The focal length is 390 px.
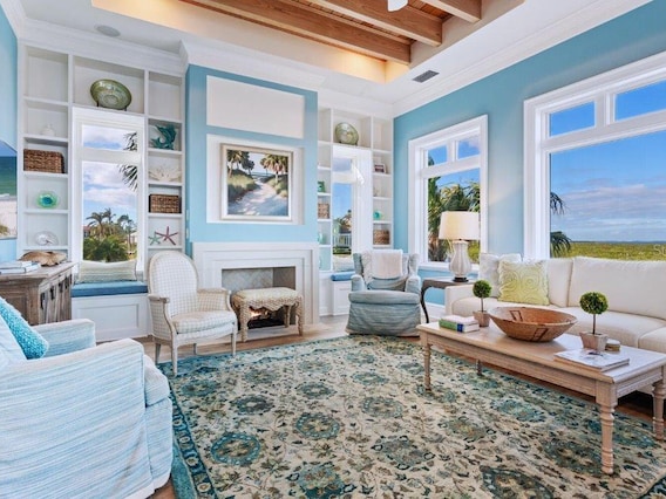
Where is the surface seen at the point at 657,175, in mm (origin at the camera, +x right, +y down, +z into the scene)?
(2727, -626, 3173)

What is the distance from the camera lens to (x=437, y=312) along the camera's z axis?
5.09 m

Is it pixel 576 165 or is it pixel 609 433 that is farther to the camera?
pixel 576 165

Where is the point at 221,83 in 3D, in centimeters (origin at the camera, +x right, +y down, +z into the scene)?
(-124, -184, 437)

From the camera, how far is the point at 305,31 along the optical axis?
3.97m

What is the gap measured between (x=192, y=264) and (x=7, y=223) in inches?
54.6

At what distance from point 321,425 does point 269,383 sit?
0.77 m

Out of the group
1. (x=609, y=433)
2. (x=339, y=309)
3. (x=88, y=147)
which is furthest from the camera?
(x=339, y=309)

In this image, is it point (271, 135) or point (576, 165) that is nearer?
point (576, 165)

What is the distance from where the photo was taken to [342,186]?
19.5ft

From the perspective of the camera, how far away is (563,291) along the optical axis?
332 centimetres

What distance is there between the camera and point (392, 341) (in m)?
3.99

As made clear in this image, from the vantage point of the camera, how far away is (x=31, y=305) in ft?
7.57

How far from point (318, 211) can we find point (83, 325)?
11.9ft

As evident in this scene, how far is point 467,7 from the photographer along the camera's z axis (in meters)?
3.57

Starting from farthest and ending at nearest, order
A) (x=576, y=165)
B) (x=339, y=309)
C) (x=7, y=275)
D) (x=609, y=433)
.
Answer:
(x=339, y=309) > (x=576, y=165) > (x=7, y=275) > (x=609, y=433)

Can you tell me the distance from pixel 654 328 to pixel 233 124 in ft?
14.0

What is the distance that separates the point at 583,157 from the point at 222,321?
12.2 feet

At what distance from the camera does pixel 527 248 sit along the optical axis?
4.01m

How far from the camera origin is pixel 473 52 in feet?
13.7

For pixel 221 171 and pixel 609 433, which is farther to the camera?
pixel 221 171

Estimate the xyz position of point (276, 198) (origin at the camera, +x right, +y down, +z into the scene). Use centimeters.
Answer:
(-69, -62, 476)

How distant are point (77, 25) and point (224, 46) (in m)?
1.34
